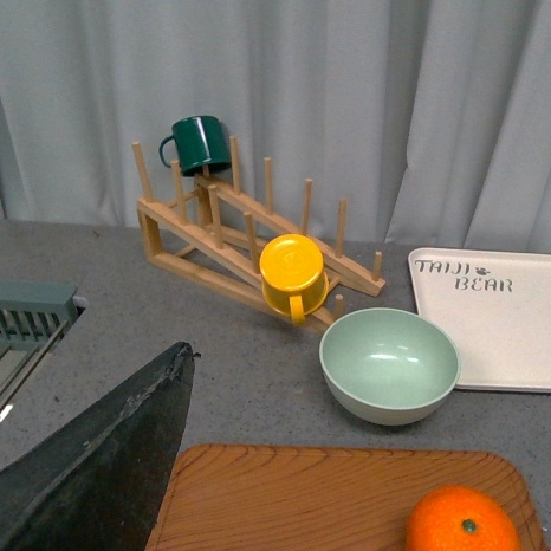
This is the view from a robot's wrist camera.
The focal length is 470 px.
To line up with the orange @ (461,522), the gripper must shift right.
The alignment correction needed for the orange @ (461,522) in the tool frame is 3in right and 9in down.
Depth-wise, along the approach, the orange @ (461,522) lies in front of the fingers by 4in.
